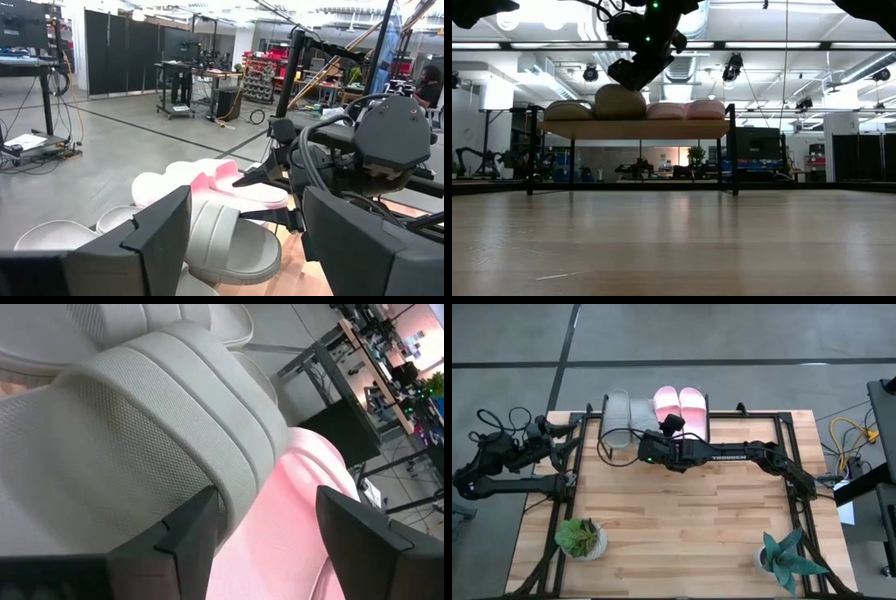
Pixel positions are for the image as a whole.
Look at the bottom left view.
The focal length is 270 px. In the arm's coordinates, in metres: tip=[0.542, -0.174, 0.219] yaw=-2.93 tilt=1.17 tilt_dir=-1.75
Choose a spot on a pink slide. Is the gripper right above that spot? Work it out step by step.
Pink slide: at (290, 510)
Spot straight below the gripper: (252, 506)
Error right in the image ≈ 0.080 m
Error up in the image ≈ 0.038 m
Image right, in the arm's axes = (cos(yaw), sin(yaw)) = (cos(-2.93), sin(-2.93)) = (-0.978, -0.210)
Image up, in the arm's axes = (-sin(yaw), cos(yaw)) = (0.210, -0.978)
Move = error right × image right + error up × image up = 0.080 × (-0.978, -0.210) + 0.038 × (0.210, -0.978) = (-0.070, -0.054) m
New position = tip + move = (0.542, -0.174) + (-0.070, -0.054) = (0.472, -0.228) m
Length of the move = √((-0.070)² + (-0.054)²) = 0.088 m
Lined up (within 0.02 m)? 0.088 ≥ 0.02, so no
